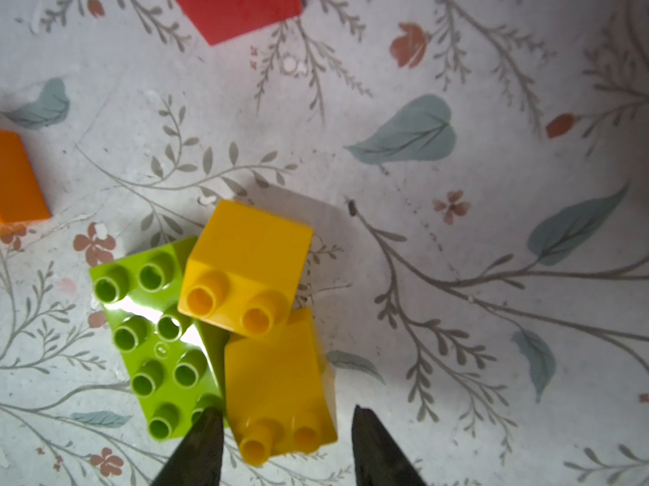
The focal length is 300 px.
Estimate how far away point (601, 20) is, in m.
0.086
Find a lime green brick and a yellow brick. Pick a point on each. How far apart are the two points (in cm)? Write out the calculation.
Lime green brick: pixel (169, 345), depth ≈ 9.9 cm
Yellow brick: pixel (248, 254), depth ≈ 8.6 cm
Gap in the image plane ≈ 4.0 cm
Depth gap = 9.9 - 8.6 = 1.3 cm
Straight-line distance = sqrt(gap in the image plane^2 + depth gap^2) = sqrt(4.0^2 + 1.3^2) = 4.2 cm
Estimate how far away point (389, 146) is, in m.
0.098
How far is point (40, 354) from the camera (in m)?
0.130
